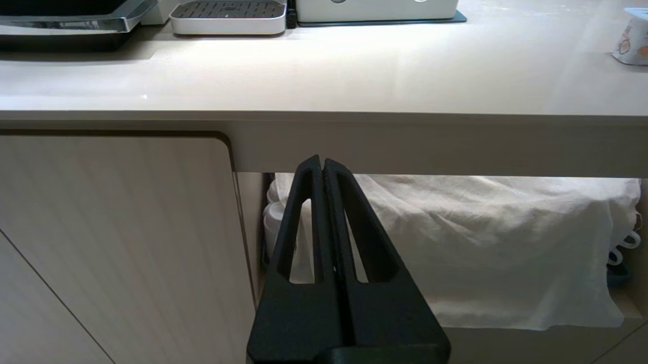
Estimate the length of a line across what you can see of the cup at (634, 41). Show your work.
True span ≈ 7.6 cm
Opposite edges: (634, 65), (636, 7)
Span in pixels = √((636 - 634)² + (65 - 7)²) = 58 px
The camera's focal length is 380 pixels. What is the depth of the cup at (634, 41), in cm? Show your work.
Distance = focal length · true span / span in pixels = 380 · 7.6 / 58 = 49.8 cm
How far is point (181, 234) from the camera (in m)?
0.60
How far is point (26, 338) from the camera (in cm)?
93.6
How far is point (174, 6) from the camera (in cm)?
65.1
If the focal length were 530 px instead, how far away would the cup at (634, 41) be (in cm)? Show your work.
Distance = focal length · true span / span in pixels = 530 · 7.6 / 58 = 69.4 cm
